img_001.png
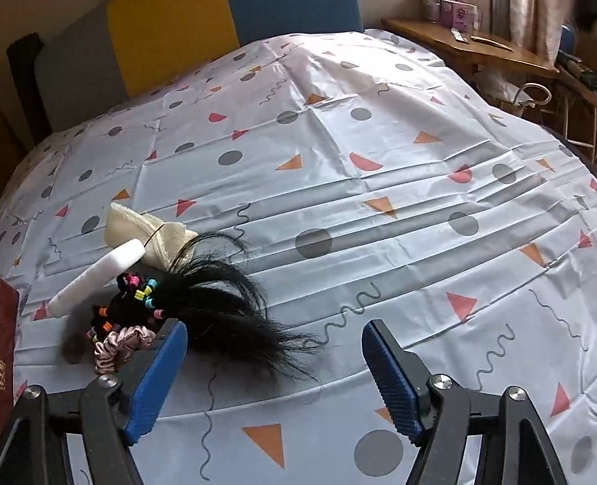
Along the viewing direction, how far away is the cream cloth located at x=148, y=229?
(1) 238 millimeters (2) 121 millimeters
(1) 238 millimeters
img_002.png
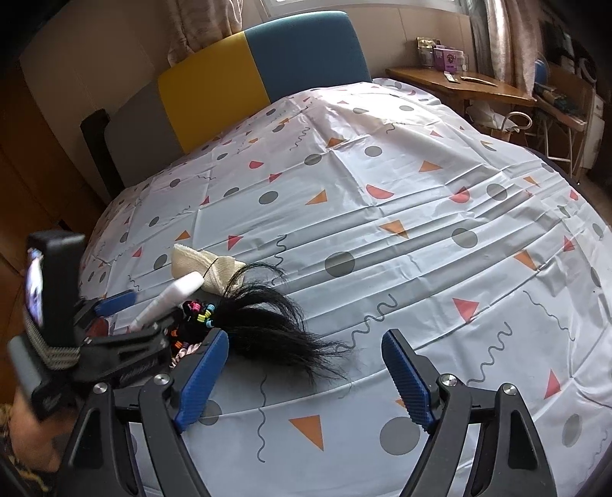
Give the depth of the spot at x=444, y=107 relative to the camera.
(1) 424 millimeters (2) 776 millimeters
(1) 424 millimeters
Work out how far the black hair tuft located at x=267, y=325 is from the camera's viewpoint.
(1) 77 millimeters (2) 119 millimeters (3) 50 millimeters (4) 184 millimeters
(4) 184 millimeters
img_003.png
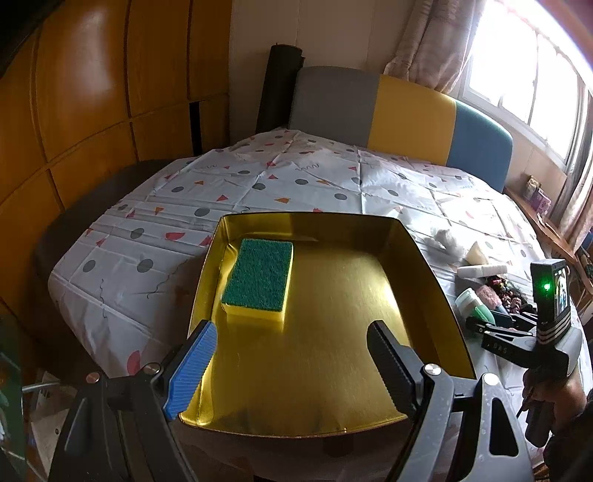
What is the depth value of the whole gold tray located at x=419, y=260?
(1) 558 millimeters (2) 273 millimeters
(2) 273 millimeters
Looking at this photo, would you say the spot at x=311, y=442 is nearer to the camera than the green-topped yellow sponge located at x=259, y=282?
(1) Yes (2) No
(1) Yes
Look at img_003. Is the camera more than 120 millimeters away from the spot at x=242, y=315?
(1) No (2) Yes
(2) Yes
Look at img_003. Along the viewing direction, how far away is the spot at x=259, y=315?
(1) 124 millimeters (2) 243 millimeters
(2) 243 millimeters
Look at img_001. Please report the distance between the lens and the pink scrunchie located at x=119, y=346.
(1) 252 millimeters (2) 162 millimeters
(2) 162 millimeters
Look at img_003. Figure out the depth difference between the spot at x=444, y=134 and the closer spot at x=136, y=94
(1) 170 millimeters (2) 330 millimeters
(1) 170 millimeters
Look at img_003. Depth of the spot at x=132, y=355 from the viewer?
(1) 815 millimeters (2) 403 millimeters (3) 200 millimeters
(3) 200 millimeters
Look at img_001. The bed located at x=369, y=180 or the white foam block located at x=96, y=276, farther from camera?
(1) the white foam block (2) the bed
(2) the bed
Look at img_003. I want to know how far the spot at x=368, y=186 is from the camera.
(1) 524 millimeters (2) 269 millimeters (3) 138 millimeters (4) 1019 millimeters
(1) 524 millimeters
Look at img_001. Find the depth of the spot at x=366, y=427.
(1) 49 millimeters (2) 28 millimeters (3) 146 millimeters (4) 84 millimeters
(3) 146 millimeters
